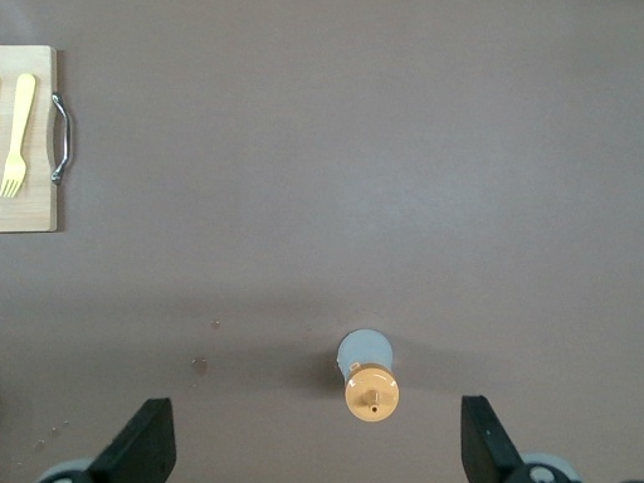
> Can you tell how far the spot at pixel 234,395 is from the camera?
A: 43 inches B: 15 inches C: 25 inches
C
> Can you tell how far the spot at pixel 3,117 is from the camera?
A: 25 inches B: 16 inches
A
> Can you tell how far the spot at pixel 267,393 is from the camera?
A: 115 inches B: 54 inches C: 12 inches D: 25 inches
D
